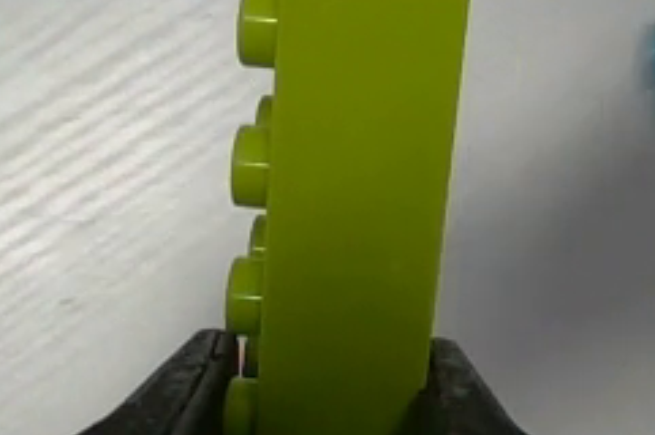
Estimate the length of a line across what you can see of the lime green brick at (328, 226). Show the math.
Real size ≈ 2.0 cm
Endpoints: (261, 219), (442, 238)
Apparent size = sqrt((442 - 261)^2 + (238 - 219)^2) = 182 px
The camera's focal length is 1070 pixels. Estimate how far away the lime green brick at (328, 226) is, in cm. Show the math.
Depth = focal length * real size / apparent size = 1070 * 2.0 / 182 = 11.8 cm
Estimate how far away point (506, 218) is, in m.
0.292
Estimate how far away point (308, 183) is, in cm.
11.5
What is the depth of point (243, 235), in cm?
27.6
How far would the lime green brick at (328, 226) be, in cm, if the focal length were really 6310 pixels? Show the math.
Depth = focal length * real size / apparent size = 6310 * 2.0 / 182 = 69.3 cm
